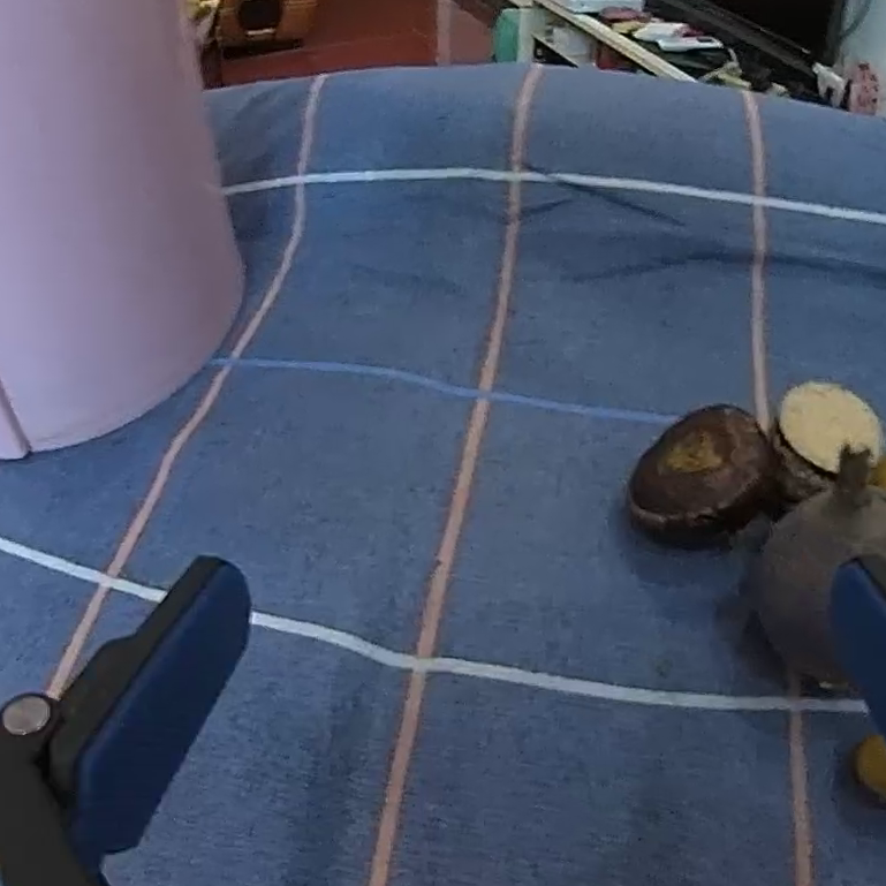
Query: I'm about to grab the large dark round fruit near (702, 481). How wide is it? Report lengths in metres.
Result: 0.041 metres
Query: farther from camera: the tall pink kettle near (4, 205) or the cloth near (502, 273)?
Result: the cloth
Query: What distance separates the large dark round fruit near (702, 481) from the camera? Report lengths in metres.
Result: 0.173 metres
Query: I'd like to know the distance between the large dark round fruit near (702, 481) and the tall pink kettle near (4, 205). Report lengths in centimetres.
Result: 19.6 centimetres
